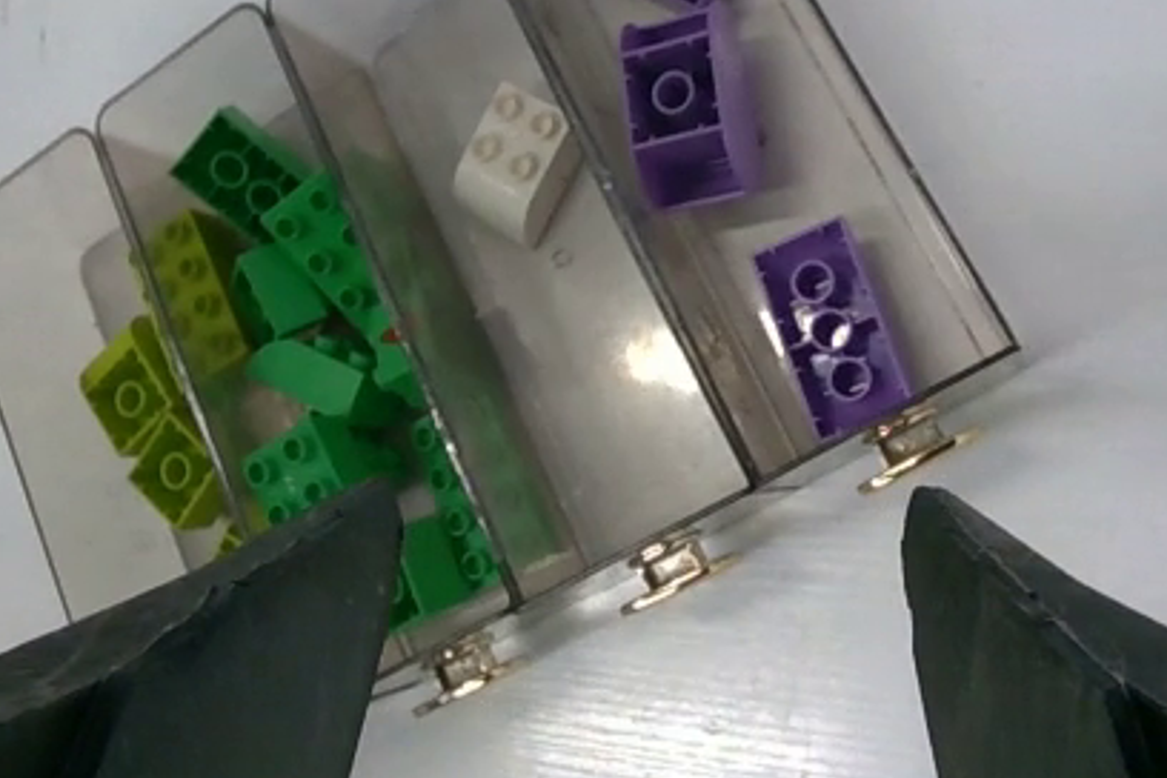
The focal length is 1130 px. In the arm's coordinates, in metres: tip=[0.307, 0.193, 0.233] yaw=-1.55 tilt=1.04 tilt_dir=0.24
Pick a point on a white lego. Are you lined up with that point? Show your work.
White lego: pixel (522, 158)
Spot straight below the gripper: (917, 513)
Error right in the image ≈ -0.125 m
Error up in the image ≈ 0.120 m
Image right, in the arm's axes = (cos(yaw), sin(yaw)) = (cos(-1.55), sin(-1.55)) = (0.021, -1.000)
Image up, in the arm's axes = (-sin(yaw), cos(yaw)) = (1.000, 0.021)
Move = error right · image right + error up · image up = -0.125 · (0.021, -1.000) + 0.120 · (1.000, 0.021) = (0.117, 0.128) m
Goal = tip + move = (0.307, 0.193) + (0.117, 0.128) = (0.424, 0.321) m
Length of the move = √(0.117² + 0.128²) = 0.173 m
Lined up (within 0.02 m)? 0.173 ≥ 0.02, so no
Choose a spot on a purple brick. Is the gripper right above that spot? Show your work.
Purple brick: pixel (825, 310)
Spot straight below the gripper: (917, 513)
Error right in the image ≈ -0.022 m
Error up in the image ≈ 0.061 m
Image right, in the arm's axes = (cos(yaw), sin(yaw)) = (cos(-1.55), sin(-1.55)) = (0.021, -1.000)
Image up, in the arm's axes = (-sin(yaw), cos(yaw)) = (1.000, 0.021)
Move = error right · image right + error up · image up = -0.022 · (0.021, -1.000) + 0.061 · (1.000, 0.021) = (0.061, 0.023) m
Goal = tip + move = (0.307, 0.193) + (0.061, 0.023) = (0.368, 0.216) m
Length of the move = √(0.061² + 0.023²) = 0.065 m
Lined up (within 0.02 m)? 0.065 ≥ 0.02, so no
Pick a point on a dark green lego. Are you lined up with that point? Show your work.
Dark green lego: pixel (241, 167)
Spot straight below the gripper: (917, 513)
Error right in the image ≈ -0.238 m
Error up in the image ≈ 0.127 m
Image right, in the arm's axes = (cos(yaw), sin(yaw)) = (cos(-1.55), sin(-1.55)) = (0.021, -1.000)
Image up, in the arm's axes = (-sin(yaw), cos(yaw)) = (1.000, 0.021)
Move = error right · image right + error up · image up = -0.238 · (0.021, -1.000) + 0.127 · (1.000, 0.021) = (0.122, 0.241) m
Goal = tip + move = (0.307, 0.193) + (0.122, 0.241) = (0.429, 0.434) m
Length of the move = √(0.122² + 0.241²) = 0.270 m
Lined up (within 0.02 m)? 0.270 ≥ 0.02, so no
